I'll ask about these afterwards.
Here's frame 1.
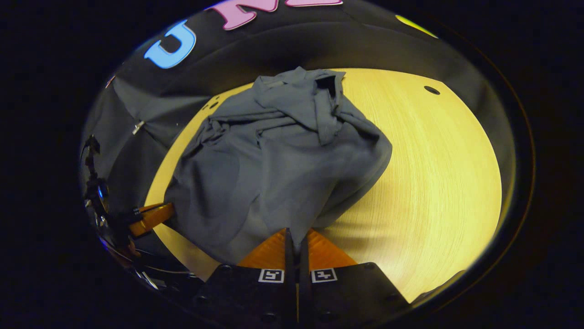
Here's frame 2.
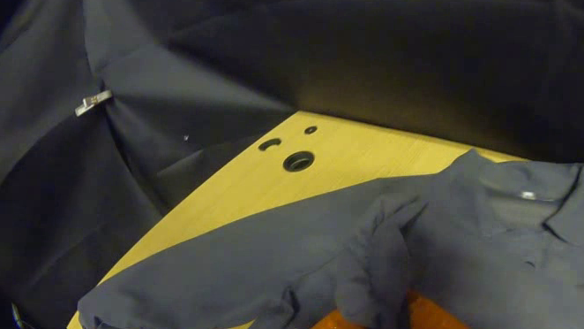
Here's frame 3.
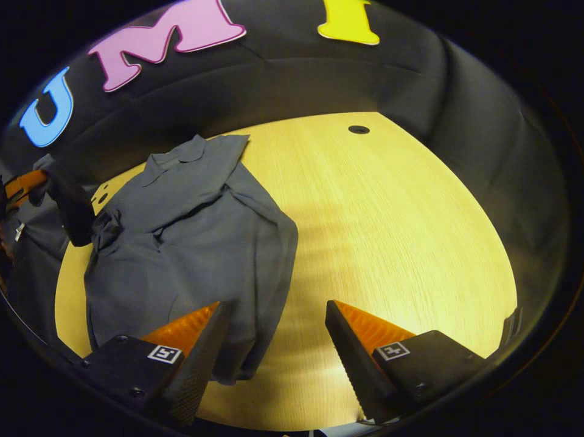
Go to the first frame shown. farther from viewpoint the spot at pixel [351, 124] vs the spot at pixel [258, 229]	the spot at pixel [351, 124]
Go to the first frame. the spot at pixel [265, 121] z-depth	29.2 centimeters
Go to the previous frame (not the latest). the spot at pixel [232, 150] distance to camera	75.0 centimeters
